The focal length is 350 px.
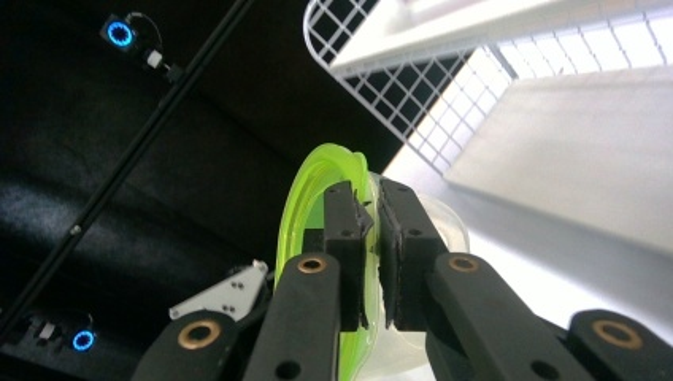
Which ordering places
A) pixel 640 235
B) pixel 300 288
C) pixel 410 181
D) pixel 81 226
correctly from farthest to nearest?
pixel 81 226, pixel 410 181, pixel 640 235, pixel 300 288

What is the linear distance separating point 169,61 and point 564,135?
1.078m

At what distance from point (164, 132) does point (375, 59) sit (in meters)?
1.030

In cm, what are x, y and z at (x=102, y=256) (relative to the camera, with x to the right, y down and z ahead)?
(-75.6, 21.5, 110.8)

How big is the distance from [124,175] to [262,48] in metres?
0.583

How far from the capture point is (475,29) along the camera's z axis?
15.2cm

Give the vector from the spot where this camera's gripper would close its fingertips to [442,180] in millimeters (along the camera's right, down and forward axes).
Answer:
(125, -19, 324)

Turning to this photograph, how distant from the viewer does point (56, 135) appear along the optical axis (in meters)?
0.993

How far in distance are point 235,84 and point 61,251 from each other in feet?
2.405

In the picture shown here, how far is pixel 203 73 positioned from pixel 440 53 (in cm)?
107.3

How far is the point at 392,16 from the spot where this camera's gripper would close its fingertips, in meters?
0.209

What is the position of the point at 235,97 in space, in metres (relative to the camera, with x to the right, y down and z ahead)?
(-0.337, -0.311, 1.159)

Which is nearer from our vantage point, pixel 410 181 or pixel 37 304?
pixel 410 181

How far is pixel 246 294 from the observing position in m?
0.320

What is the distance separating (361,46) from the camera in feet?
0.951

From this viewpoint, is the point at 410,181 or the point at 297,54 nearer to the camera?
the point at 410,181

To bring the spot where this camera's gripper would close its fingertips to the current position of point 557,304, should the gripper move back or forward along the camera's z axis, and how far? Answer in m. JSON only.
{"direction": "forward", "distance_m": 0.140}

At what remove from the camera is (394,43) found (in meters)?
0.222

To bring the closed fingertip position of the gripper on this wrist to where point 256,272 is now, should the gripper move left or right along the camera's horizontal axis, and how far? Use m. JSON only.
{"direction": "left", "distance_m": 0.085}

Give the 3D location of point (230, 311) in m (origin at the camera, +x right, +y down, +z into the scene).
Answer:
(-0.093, 0.108, 0.306)

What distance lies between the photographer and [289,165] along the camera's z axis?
1.283m

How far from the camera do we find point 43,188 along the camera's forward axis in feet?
3.287

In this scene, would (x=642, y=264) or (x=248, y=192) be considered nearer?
(x=642, y=264)

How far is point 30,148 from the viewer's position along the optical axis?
97.8cm

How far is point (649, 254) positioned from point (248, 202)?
113.0 cm

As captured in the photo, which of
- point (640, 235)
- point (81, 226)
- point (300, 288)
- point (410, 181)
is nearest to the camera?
point (300, 288)

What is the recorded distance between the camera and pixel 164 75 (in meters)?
1.001
